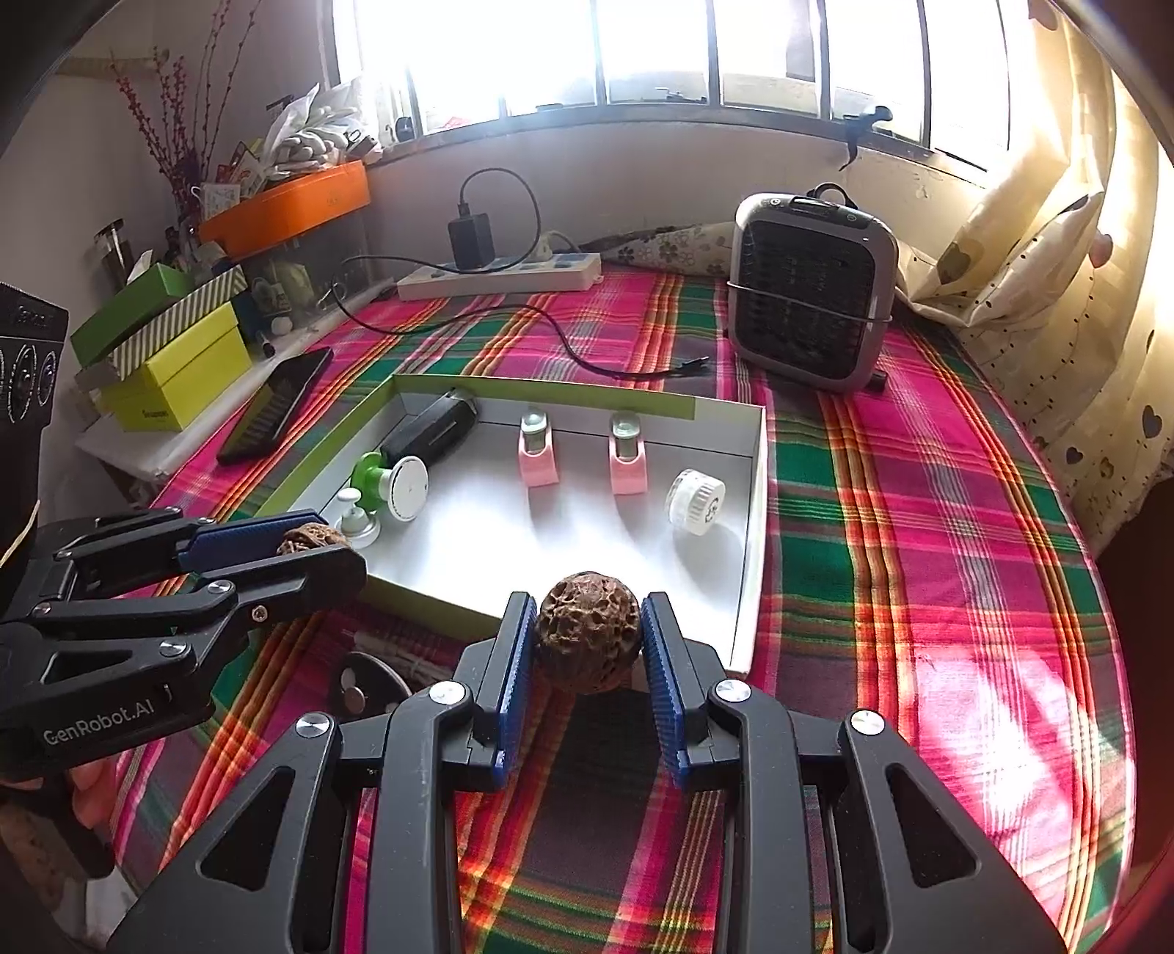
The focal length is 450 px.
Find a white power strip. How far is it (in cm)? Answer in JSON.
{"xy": [572, 269], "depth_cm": 44.8}
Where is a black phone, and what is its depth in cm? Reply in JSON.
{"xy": [275, 405], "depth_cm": 33.5}
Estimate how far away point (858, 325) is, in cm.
23.7
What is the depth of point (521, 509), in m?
0.231
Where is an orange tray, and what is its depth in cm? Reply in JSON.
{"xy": [275, 216], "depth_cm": 39.4}
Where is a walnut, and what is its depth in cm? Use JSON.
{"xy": [588, 621], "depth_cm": 10.1}
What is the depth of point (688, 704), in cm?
7.5
